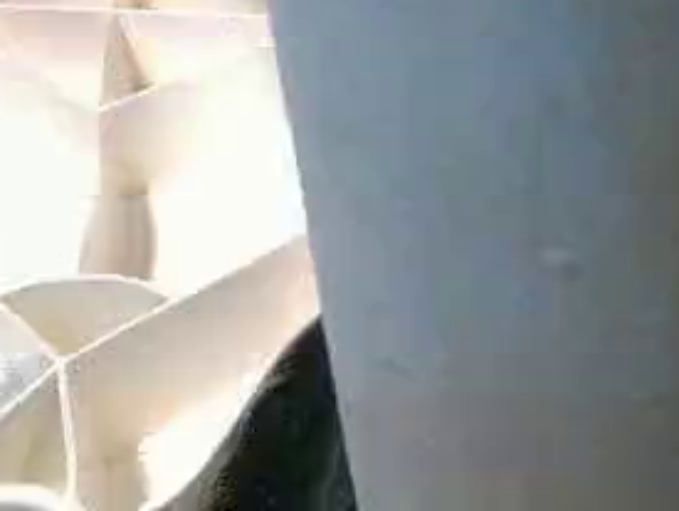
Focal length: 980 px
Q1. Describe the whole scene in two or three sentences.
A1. A plain grey-blue surface fills the right side of the view, with a nearly straight, slightly slanted left edge. On the left is a cream-coloured structure with thin pale ribs, and much of that side is washed out by bright light. A dark shape with a curved edge sits low in the middle, partly hidden by the grey surface.

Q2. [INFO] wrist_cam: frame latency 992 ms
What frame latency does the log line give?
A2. 992 ms

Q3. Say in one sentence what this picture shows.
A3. It is a blurry close-up of a large smooth grey surface beside a pale, ribbed structure that is brightly lit, with a dark object between them at the bottom.

Q4. Give me the depth of the surface at (458,43).
A4. 4.5 centimeters

Q5. distance camera the point near (662,250)
A5. 4.6 centimeters

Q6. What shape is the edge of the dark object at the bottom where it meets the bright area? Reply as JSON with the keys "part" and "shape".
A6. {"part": "edge of the dark object", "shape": "curved"}

